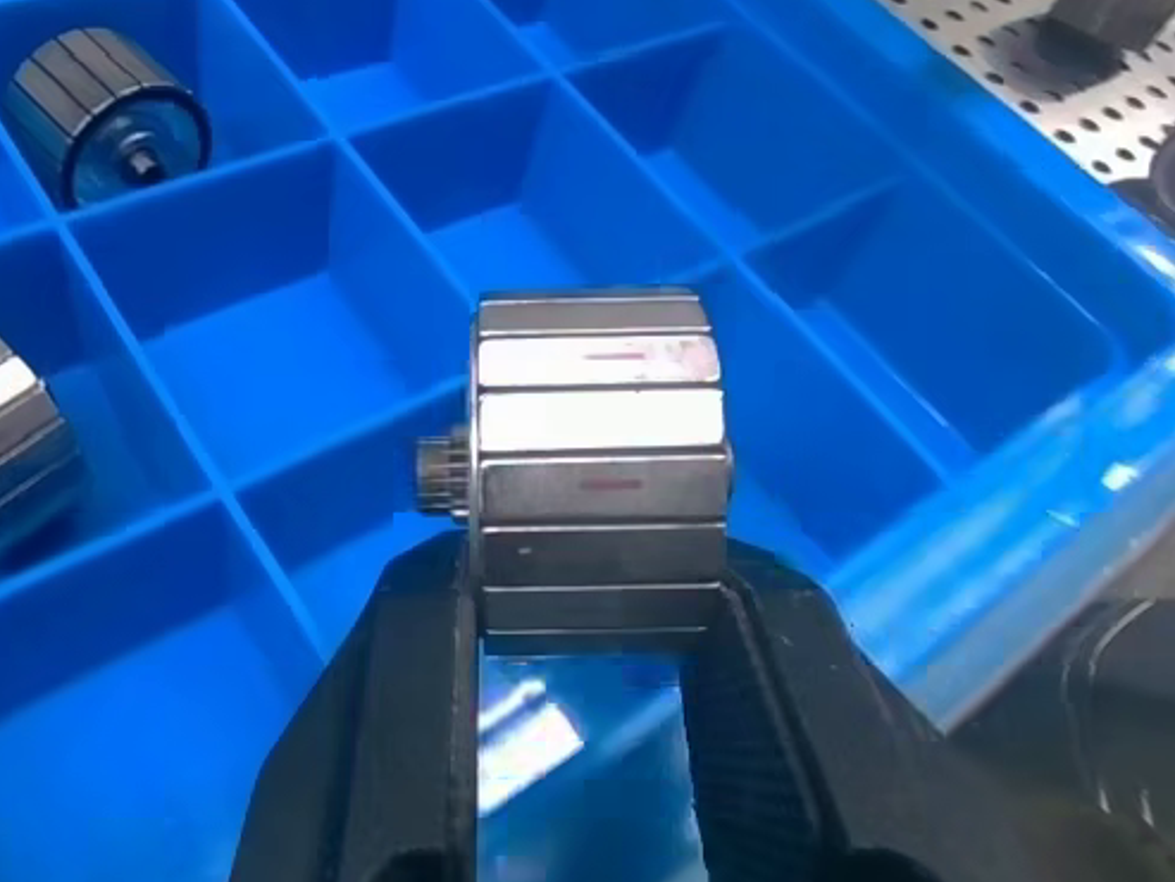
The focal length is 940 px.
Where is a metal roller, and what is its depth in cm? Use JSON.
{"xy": [589, 468], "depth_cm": 8.4}
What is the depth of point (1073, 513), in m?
0.134
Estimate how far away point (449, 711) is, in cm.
6.8
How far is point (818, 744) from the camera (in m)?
0.064
